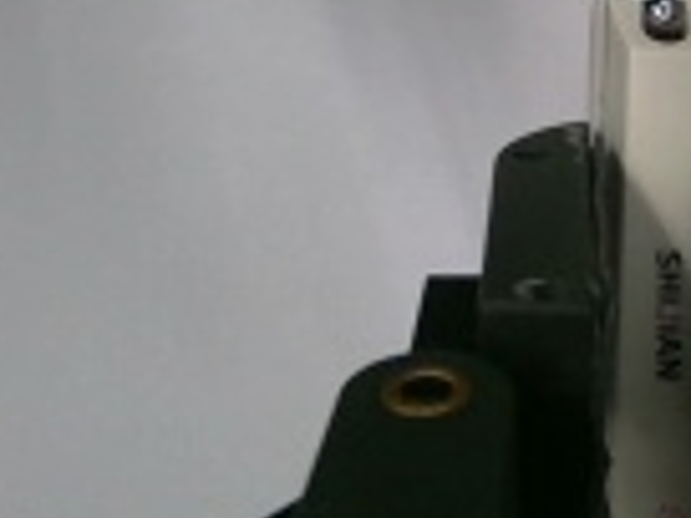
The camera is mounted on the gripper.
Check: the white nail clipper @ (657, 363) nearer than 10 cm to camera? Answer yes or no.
Yes.
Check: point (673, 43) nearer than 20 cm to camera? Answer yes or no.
Yes.
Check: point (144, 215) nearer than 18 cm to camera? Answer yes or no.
No.
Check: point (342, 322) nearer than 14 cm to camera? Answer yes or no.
No.
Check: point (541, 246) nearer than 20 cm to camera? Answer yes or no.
Yes.
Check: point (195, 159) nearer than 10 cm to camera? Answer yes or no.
No.
